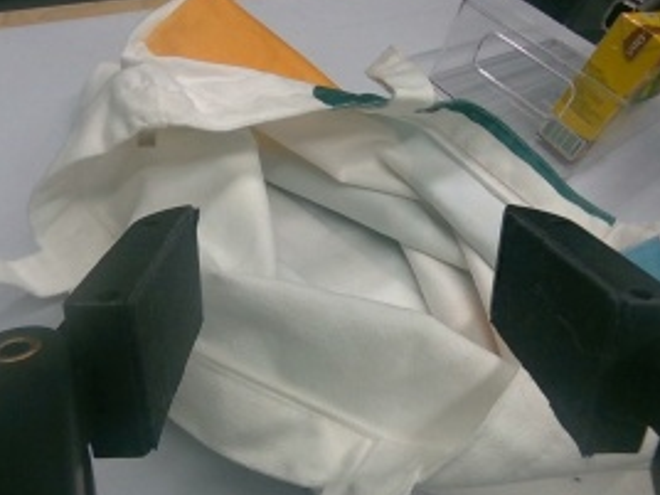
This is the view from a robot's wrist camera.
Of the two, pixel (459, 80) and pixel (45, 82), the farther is pixel (459, 80).
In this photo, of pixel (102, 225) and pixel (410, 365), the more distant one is pixel (102, 225).
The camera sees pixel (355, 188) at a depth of 30.7 centimetres.
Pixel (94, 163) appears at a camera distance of 23.3 centimetres.
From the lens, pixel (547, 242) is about 9.1 centimetres away.
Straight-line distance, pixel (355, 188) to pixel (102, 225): 13.7 centimetres.
